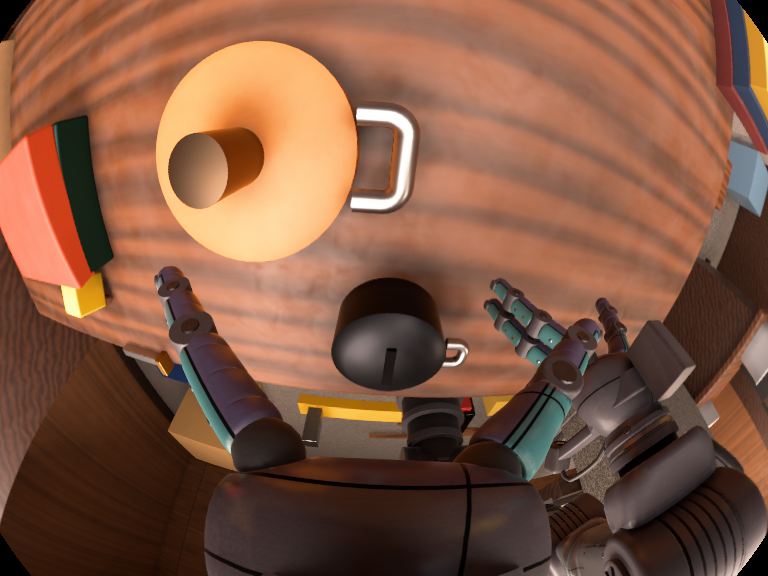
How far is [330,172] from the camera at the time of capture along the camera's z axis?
0.166 metres

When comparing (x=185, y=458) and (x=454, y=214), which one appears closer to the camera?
(x=454, y=214)

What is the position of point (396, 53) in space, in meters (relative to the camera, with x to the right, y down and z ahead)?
(0.008, -0.158, 0.138)

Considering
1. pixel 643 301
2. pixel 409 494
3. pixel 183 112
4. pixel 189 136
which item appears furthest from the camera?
pixel 643 301

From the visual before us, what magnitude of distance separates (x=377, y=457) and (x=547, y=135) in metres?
2.574

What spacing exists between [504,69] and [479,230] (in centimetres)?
13.1

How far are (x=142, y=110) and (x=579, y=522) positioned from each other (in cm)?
55.7

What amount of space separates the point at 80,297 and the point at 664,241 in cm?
71.7

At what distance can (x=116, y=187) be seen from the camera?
0.176 meters

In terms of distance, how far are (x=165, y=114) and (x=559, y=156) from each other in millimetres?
311

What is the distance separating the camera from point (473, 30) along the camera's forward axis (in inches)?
4.86

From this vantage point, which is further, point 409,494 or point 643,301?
point 643,301

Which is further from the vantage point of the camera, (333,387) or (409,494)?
(333,387)

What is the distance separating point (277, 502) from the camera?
0.078 feet

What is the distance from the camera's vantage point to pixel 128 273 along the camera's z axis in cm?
23.5

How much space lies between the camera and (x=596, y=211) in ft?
0.636

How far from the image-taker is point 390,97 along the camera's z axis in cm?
15.6

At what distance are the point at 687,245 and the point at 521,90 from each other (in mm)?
323

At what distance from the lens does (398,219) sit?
0.208 meters

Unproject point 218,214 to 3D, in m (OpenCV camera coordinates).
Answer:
(-0.127, -0.056, 0.179)

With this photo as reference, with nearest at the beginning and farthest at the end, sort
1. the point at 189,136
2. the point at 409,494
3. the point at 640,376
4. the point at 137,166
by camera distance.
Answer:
1. the point at 409,494
2. the point at 640,376
3. the point at 189,136
4. the point at 137,166

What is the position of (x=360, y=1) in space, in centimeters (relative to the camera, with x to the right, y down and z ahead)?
(-1.6, -19.6, 11.3)

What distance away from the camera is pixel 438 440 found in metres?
0.450
